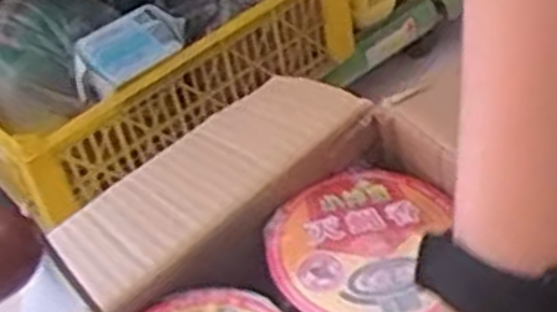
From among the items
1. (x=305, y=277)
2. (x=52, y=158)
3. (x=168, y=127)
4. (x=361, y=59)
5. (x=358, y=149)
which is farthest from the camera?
(x=361, y=59)

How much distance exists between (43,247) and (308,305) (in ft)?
0.41

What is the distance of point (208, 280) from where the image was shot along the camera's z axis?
1.440 feet

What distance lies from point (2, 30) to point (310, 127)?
60.5cm

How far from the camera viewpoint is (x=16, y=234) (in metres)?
0.33

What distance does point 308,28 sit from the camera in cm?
107.4

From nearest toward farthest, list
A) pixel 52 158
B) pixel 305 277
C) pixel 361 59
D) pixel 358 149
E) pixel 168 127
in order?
pixel 305 277 < pixel 358 149 < pixel 52 158 < pixel 168 127 < pixel 361 59

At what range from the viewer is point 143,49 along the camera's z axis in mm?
938

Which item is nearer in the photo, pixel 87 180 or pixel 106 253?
pixel 106 253

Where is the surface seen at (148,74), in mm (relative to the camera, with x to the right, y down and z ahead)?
(-125, -79, 933)

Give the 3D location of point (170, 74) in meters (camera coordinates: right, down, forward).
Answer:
(-0.106, -0.081, 0.955)

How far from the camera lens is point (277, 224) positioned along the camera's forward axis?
1.479 ft

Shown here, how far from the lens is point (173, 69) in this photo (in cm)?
95.5

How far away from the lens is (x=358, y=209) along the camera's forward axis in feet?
1.50

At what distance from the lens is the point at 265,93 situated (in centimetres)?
53.5

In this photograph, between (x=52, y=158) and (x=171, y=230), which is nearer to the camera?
(x=171, y=230)

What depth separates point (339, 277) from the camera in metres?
0.42

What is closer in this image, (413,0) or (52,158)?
(52,158)

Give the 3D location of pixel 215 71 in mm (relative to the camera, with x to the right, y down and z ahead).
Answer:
(-66, -90, 1020)

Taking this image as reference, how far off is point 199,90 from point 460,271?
0.72 metres

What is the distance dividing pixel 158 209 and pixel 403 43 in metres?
0.79

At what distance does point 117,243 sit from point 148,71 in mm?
488

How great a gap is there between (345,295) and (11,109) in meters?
0.60
